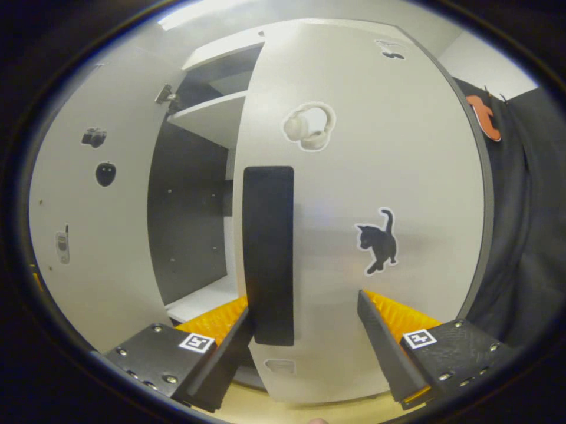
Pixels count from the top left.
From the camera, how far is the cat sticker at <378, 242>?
0.132 metres.
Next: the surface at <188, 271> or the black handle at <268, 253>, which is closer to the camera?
The black handle at <268, 253>.
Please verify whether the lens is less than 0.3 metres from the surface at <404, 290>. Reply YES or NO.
YES.
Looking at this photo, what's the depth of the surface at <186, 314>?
0.288 metres.
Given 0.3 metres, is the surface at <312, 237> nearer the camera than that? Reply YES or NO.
YES.
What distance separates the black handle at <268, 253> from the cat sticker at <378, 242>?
0.085 metres.
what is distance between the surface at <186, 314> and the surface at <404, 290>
0.378 metres.
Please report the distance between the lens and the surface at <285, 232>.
0.115 metres.
